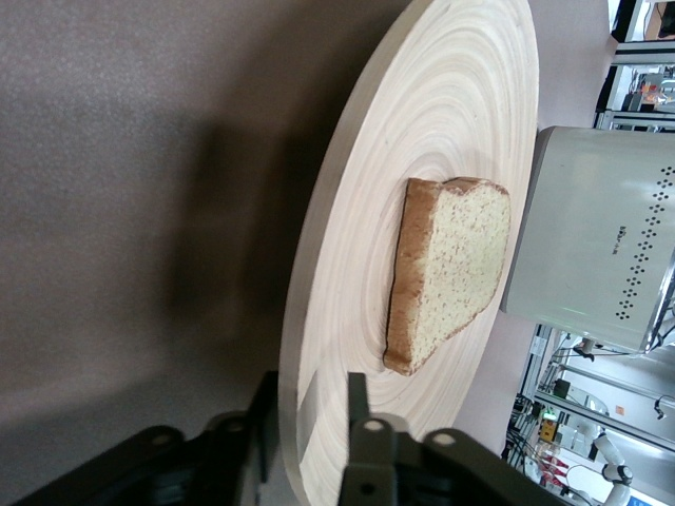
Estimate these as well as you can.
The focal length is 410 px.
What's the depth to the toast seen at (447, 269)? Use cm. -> 24.2
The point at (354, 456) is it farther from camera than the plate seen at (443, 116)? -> No.
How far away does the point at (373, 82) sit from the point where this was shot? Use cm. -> 12.0
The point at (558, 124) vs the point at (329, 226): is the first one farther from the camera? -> Yes.
